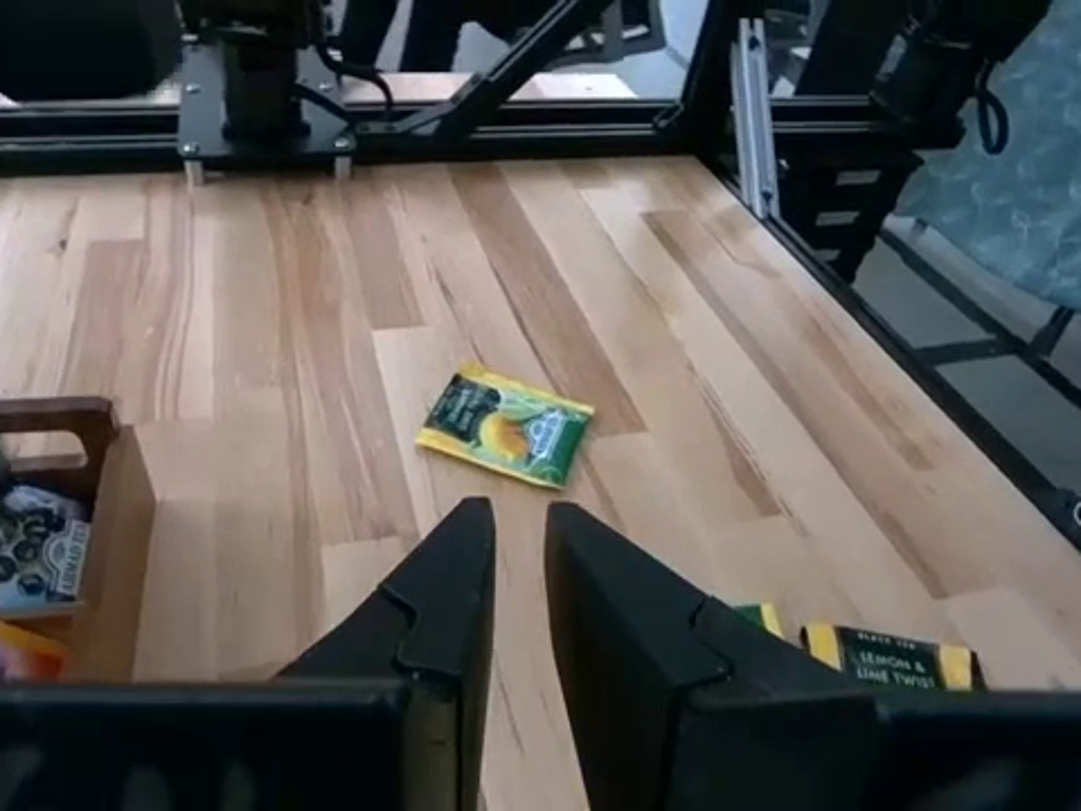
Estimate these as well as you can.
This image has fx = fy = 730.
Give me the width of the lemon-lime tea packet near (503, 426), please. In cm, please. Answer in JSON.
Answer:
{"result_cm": 7.6}
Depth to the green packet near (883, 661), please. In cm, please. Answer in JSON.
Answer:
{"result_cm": 28.7}
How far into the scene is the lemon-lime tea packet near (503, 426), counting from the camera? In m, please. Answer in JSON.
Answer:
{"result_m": 0.374}
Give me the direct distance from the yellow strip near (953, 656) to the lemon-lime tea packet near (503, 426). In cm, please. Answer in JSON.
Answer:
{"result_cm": 21.7}
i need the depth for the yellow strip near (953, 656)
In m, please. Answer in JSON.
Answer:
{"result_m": 0.293}
